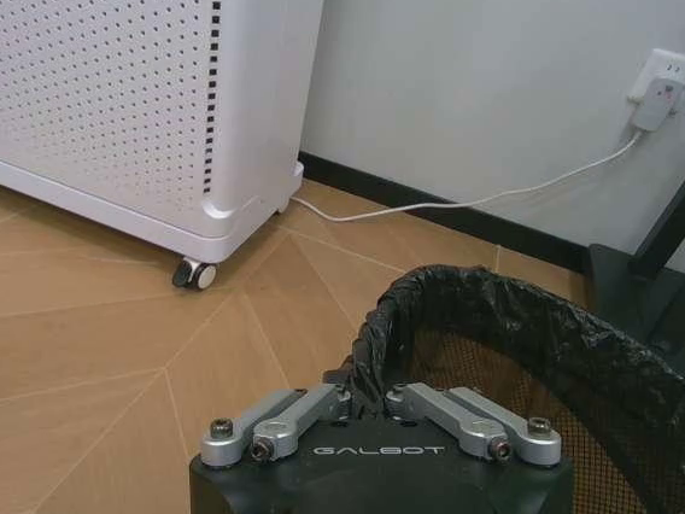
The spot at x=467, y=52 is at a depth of 89 centimeters.
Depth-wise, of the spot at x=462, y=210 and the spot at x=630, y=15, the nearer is the spot at x=630, y=15.
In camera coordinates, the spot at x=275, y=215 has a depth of 95 centimeters.
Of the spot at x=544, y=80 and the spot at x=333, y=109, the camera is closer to the spot at x=544, y=80.
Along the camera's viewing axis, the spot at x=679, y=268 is 95 centimeters out.
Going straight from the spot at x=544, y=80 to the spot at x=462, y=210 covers 30 centimeters.
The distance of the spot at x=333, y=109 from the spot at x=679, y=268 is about 78 centimeters.
